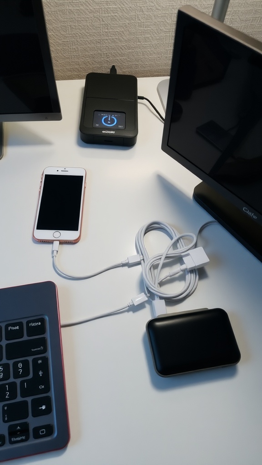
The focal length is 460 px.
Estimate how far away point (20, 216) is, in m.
0.65
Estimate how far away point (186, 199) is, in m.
0.69
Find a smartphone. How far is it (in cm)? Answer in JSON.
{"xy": [60, 205], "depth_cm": 65.5}
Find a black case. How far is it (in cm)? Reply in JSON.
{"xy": [192, 342], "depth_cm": 56.2}
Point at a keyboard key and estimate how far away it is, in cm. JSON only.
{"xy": [25, 348], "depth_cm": 54.7}
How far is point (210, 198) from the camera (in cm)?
67.6
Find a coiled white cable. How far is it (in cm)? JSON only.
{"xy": [164, 257], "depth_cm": 62.1}
